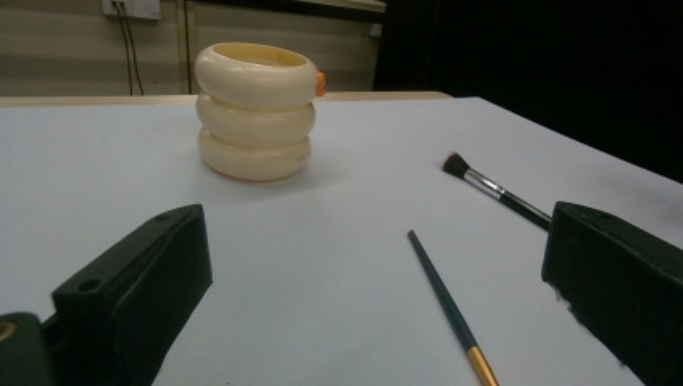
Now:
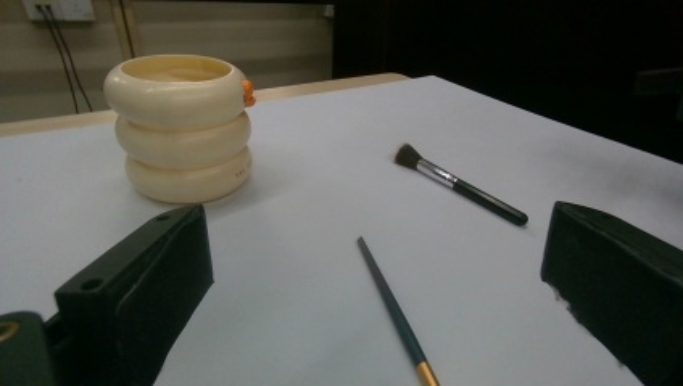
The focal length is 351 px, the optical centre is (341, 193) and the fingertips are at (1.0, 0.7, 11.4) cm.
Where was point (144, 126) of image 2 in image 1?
[225, 102]
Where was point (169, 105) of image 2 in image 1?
[252, 84]
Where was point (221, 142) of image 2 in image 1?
[289, 126]
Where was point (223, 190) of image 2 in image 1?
[283, 172]
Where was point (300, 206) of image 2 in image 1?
[353, 197]
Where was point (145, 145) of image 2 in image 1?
[224, 121]
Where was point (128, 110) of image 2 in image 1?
[214, 85]
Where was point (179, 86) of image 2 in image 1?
[262, 68]
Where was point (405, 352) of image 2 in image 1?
[454, 336]
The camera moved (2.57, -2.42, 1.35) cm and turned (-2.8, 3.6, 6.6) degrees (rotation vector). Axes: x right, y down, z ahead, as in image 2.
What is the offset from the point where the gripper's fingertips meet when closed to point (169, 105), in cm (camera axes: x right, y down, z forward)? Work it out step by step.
Match in image 1: (252, 84)
Lens distortion: small
With the camera's turn undone = (252, 84) rotated by (2.8, -3.6, -6.6) degrees = (213, 75)
Parallax in x = 213 - 169 = 44 px
Pixels from centre = 213 - 341 = -128 px
Depth = (focal length · move right - pixels from centre · move ahead) / parallax = (351 · 2.57 - (-128) · 1.35) / 44 = (902.07 - (-172.8)) / 44 = 1074.87 / 44 = 24.4 cm
Right of the camera = (x - centre x) · depth / focal length = (169 - 341) · 24.4 / 351 = -12.0 cm
Down from the camera = (y - centre y) · depth / focal length = (105 - 193) · 24.4 / 351 = -6.1 cm
From the fingertips = (right, down, depth) - fingertips = (-12.0, -6.1, 24.4) - (1.0, 0.7, 11.4) = (-13.0, -6.8, 13.0) cm
Between the fingers? no
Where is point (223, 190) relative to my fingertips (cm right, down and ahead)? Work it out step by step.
Match in image 1: (283, 172)
Lens distortion: small
With the camera's turn undone = (283, 172) rotated by (2.8, -3.6, -6.6) degrees = (257, 163)
Parallax in x = 257 - 223 = 34 px
Pixels from centre = 257 - 341 = -84 px
Depth = (focal length · move right - pixels from centre · move ahead) / parallax = (351 · 2.57 - (-84) · 1.35) / 34 = (902.07 - (-113.4)) / 34 = 1015.47 / 34 = 29.9 cm
Right of the camera = (x - centre x) · depth / focal length = (223 - 341) · 29.9 / 351 = -10.1 cm
Down from the camera = (y - centre y) · depth / focal length = (190 - 193) · 29.9 / 351 = -0.3 cm
From the fingertips = (right, down, depth) - fingertips = (-10.1, -0.3, 29.9) - (1.0, 0.7, 11.4) = (-11.1, -1.0, 18.5) cm
Between the fingers? no
